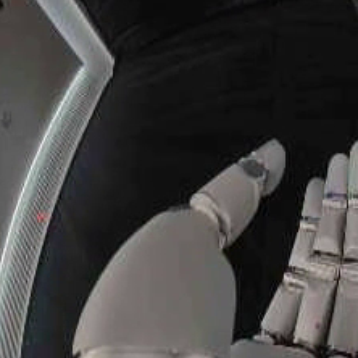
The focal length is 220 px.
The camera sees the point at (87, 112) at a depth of 1.62 meters.
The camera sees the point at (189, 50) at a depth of 1.26 meters.
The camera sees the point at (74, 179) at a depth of 1.33 meters.
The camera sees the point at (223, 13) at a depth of 1.29 meters.
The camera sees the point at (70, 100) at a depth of 1.50 meters.
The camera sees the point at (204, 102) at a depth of 0.96 meters.
